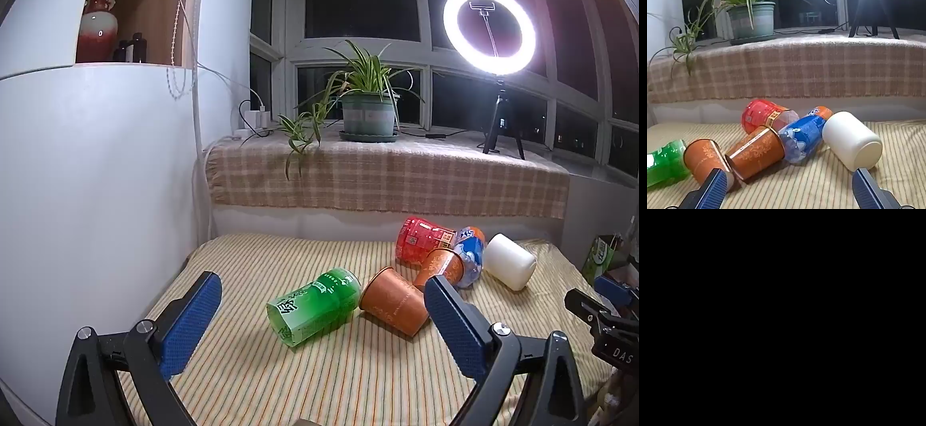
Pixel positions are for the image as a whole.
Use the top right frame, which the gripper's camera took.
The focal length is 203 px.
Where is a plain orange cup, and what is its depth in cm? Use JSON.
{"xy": [702, 158], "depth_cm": 28.6}
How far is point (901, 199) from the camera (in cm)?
24.1
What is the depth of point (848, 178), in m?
0.30
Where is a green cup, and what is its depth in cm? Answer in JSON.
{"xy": [662, 165], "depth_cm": 29.7}
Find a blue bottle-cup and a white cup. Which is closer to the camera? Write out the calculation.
Blue bottle-cup: pixel (803, 137), depth ≈ 33.5 cm
White cup: pixel (851, 140), depth ≈ 29.5 cm
Depths: 29.5 < 33.5
Closer to the camera: white cup
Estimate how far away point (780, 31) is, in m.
1.15
